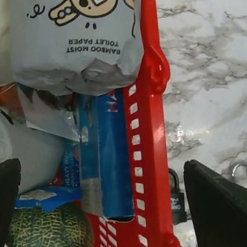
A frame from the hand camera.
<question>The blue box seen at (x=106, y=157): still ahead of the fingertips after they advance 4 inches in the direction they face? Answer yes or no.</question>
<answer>no</answer>
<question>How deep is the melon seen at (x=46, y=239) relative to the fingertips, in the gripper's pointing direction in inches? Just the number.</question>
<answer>1.3</answer>
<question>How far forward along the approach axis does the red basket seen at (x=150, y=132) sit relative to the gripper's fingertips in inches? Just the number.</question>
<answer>3.2</answer>
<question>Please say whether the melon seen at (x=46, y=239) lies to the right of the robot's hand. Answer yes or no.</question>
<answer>no</answer>
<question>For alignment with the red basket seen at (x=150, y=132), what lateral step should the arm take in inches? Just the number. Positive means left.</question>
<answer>-1.5</answer>
